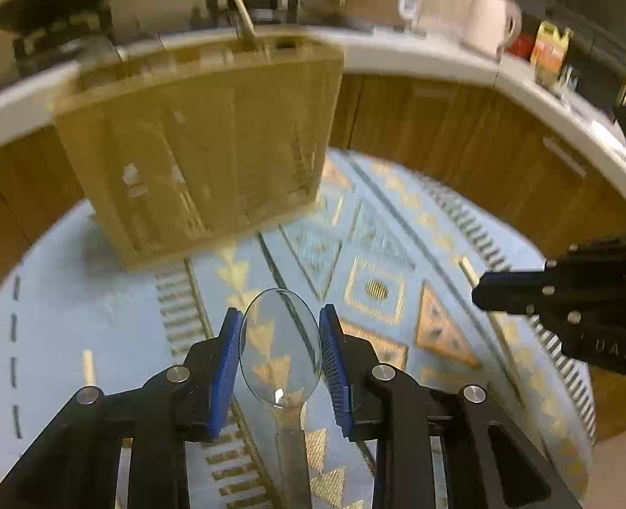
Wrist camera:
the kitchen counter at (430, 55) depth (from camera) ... 44.8cm
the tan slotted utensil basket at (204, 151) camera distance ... 16.7cm
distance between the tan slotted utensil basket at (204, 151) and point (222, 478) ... 19.5cm
